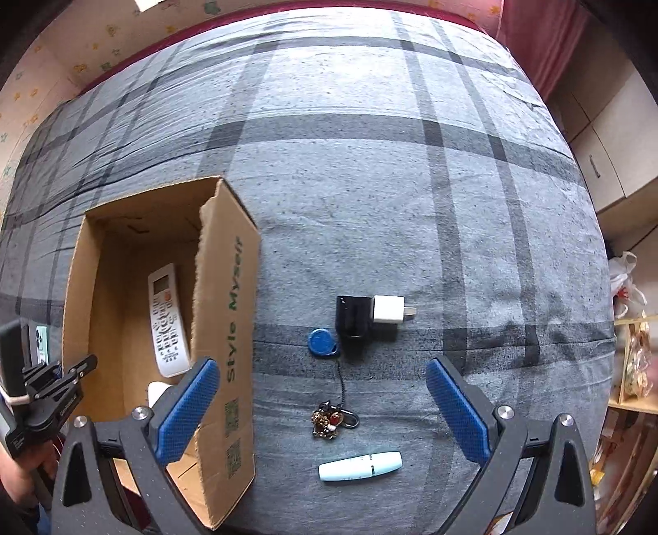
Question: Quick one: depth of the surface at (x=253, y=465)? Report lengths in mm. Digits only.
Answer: 228

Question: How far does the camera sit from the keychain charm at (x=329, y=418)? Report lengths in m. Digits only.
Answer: 0.240

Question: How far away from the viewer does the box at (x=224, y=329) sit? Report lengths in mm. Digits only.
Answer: 195

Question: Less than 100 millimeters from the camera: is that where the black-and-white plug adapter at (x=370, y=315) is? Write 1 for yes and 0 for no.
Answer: 0

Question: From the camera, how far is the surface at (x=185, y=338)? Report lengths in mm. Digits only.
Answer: 249

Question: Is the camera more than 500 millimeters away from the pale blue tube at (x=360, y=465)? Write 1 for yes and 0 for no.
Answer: 0

